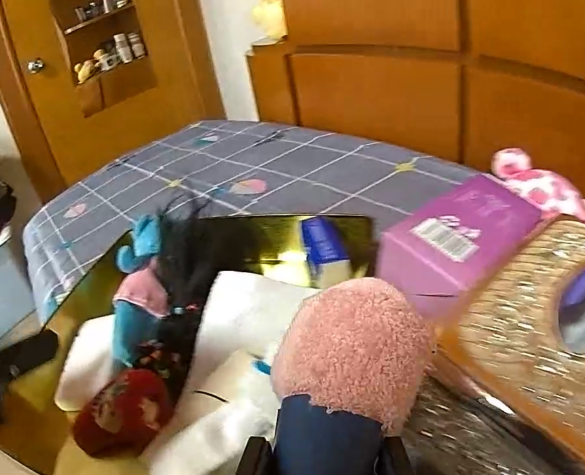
Query: Estimate the camera's range to point <146, 397>.
(A) 465 mm
(B) 240 mm
Result: B
Query: depth of point <167, 326>
(A) 658 mm
(B) 137 mm
(C) 301 mm
Result: C
Query: the depth at point <231, 339>?
(A) 86 mm
(B) 157 mm
(C) 285 mm
(D) 519 mm
Result: C
Query: Is point <136, 203> nearer the camera than point <436, 277>, or is it the reverse?
(A) point <136, 203>
(B) point <436, 277>
Result: B
Query: Estimate how far from the lens point <206, 38> is.
(A) 910 mm
(B) 1913 mm
Result: B
